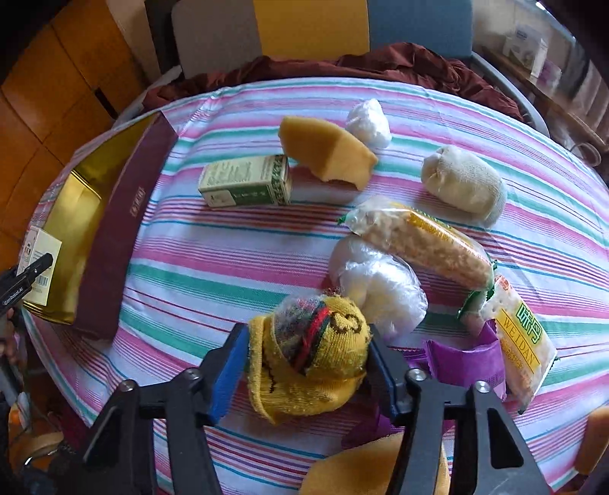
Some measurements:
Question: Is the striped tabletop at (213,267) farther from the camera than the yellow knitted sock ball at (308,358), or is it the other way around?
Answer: The striped tabletop

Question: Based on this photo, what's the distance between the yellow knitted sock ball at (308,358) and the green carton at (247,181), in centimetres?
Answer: Roughly 12.8 centimeters

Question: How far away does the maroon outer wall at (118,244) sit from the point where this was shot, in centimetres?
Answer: Roughly 17.0 centimeters

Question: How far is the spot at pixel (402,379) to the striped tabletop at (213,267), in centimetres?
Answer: Roughly 14.8 centimeters

